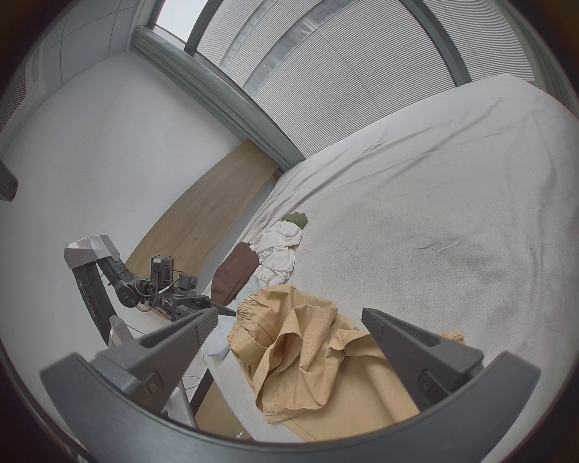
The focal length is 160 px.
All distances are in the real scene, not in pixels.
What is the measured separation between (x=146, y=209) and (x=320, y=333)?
1.146 meters

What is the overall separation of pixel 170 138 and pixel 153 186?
1.404 feet

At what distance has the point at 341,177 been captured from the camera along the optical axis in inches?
23.10

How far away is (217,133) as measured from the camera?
119.9 centimetres

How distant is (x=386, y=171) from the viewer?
41.1 centimetres

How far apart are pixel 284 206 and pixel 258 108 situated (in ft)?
3.346

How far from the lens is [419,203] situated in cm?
27.2

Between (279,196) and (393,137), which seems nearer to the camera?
(393,137)

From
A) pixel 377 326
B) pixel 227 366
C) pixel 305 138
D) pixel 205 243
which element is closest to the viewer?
pixel 377 326

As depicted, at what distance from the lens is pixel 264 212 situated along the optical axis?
1.025 meters

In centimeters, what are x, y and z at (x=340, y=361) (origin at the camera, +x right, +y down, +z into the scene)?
(6.9, 17.0, 16.4)

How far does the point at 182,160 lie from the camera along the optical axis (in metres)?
0.964

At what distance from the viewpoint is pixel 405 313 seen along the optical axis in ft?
0.597

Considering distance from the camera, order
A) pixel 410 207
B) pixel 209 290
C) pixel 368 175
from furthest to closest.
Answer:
pixel 209 290
pixel 368 175
pixel 410 207

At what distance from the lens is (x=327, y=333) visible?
0.645 ft

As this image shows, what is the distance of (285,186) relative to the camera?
3.531 feet

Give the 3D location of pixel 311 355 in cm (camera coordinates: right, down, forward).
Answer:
(3.1, 17.0, 18.0)

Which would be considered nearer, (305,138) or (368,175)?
(368,175)

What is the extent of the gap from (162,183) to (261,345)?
3.771 feet

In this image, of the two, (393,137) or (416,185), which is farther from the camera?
(393,137)

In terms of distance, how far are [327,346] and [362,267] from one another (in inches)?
6.78

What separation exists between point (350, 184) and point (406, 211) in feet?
0.837

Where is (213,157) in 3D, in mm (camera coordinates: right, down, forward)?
(-616, -613, 1140)
